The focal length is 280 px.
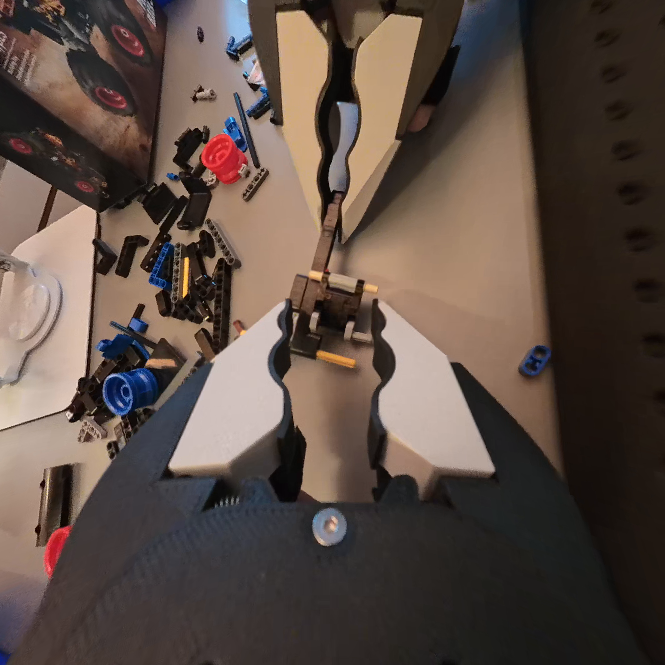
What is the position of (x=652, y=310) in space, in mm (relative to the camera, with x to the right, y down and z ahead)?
(124, -8, 108)

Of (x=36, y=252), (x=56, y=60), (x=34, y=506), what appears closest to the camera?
(x=56, y=60)

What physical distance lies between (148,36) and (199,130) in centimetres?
16.5

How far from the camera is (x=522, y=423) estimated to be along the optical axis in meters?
0.132

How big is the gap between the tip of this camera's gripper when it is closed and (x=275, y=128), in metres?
0.184

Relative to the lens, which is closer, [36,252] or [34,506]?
[34,506]

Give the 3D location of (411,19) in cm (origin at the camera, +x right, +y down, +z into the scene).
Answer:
(3.2, -12.6, 11.2)

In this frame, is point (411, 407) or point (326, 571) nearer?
point (326, 571)

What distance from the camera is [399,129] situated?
0.438 ft

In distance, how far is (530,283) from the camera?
143 mm

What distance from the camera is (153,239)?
26.2 cm

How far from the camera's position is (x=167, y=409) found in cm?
7.6

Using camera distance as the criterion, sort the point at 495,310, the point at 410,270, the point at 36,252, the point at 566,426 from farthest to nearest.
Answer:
the point at 36,252 > the point at 410,270 > the point at 495,310 > the point at 566,426

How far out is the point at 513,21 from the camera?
17.8 centimetres

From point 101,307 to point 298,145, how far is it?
248mm

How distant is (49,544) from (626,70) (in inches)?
17.17

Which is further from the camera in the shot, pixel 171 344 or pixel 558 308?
pixel 171 344

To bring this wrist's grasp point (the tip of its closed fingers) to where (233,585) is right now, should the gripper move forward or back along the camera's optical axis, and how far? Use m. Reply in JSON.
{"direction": "back", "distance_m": 0.109}

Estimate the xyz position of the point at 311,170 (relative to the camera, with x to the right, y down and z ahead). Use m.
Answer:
(-0.012, -0.090, 0.155)

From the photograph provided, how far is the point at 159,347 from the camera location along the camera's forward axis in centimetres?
21.5

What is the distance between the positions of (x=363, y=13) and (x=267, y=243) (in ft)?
0.430

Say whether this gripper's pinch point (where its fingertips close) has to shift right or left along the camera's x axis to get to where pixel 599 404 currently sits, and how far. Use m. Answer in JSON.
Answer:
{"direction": "right", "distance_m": 0.106}

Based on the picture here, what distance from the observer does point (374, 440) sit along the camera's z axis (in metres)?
0.073

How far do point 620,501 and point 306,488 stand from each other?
0.450 feet

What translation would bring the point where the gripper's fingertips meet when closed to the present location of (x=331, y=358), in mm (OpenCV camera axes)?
(0, 30, 5)

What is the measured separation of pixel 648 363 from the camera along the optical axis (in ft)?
0.347

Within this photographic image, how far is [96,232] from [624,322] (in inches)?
16.65
